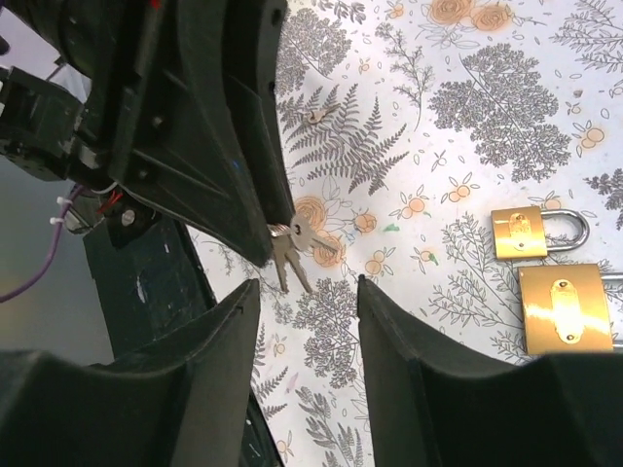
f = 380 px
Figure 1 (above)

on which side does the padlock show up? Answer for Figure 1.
right
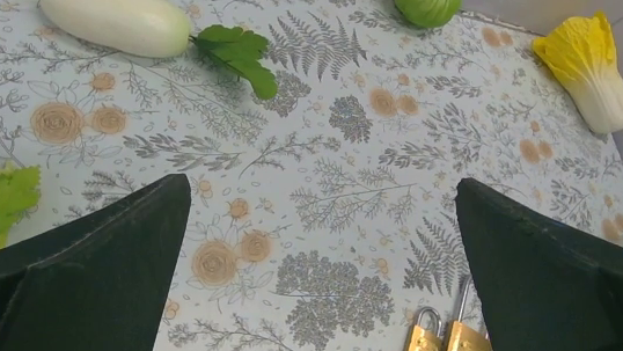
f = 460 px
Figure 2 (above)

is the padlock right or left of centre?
right
